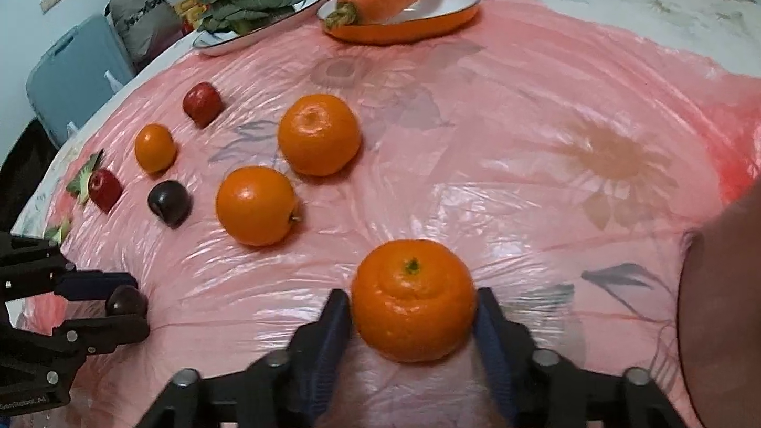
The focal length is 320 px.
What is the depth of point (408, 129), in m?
0.18
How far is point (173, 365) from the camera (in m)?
0.10
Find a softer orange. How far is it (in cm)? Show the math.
Position in the image: (412, 292)
Edge pixels: (351, 301), (476, 301)
Apparent size = 476 - 351 = 125 px
Real size ≈ 4.1 cm
Distance from the camera = focal length × real size / apparent size = 320 × 4.1 / 125 = 10.5 cm
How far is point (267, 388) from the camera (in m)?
0.06
